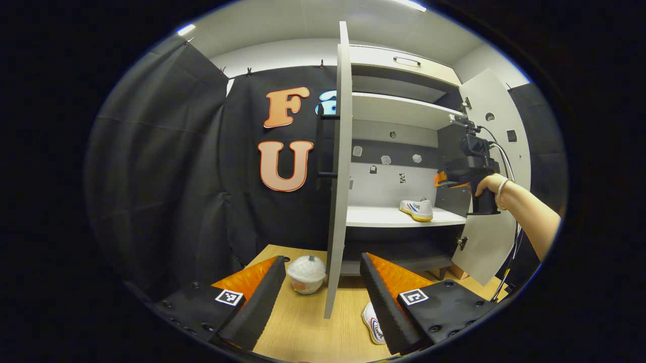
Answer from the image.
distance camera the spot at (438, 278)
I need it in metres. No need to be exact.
About 0.48 m.
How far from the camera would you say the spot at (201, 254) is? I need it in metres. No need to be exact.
About 0.65 m.
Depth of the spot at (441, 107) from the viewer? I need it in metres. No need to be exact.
About 0.42 m.
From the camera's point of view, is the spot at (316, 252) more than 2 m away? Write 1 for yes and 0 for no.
0
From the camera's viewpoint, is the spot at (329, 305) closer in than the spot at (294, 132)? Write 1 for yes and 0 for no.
1
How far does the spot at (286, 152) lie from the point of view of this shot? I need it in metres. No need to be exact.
About 0.88 m.
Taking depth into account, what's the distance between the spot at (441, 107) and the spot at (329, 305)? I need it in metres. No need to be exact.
About 0.79 m.
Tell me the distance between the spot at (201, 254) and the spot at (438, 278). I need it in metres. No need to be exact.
About 1.26 m.
